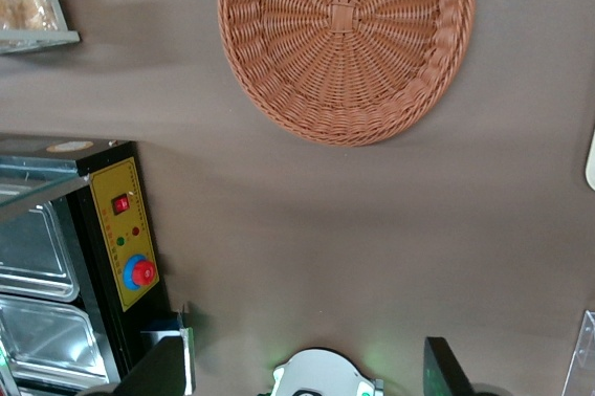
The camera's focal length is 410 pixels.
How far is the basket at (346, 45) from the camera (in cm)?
48.9
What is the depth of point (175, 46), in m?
0.566
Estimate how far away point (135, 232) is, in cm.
65.8
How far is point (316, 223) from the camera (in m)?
0.629
